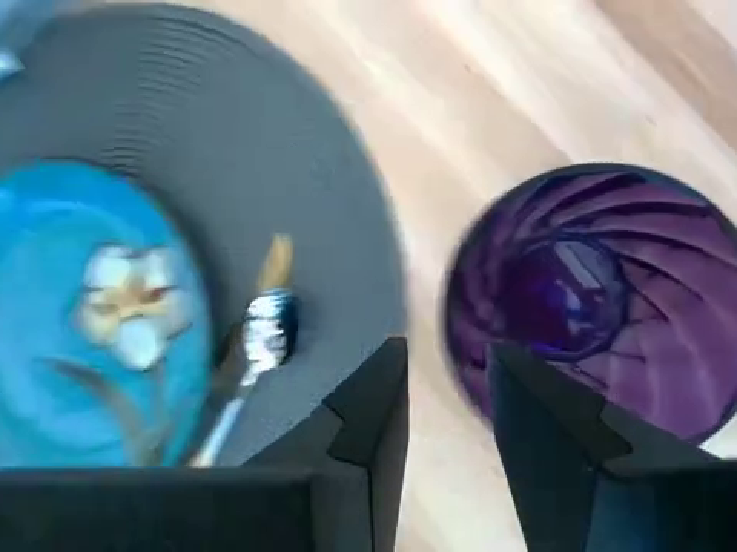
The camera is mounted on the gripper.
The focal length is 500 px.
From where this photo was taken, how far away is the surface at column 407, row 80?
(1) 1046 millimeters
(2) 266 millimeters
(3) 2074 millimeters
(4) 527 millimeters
2
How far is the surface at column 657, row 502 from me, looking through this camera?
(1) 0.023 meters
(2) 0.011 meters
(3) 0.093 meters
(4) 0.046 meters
4
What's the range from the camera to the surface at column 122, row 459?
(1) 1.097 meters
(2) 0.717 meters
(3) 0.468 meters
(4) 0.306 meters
4
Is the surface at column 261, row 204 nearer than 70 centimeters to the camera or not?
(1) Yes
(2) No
1
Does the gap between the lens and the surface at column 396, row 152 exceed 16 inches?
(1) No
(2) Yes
1
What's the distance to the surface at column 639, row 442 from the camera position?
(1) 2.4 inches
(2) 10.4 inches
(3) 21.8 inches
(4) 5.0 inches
1
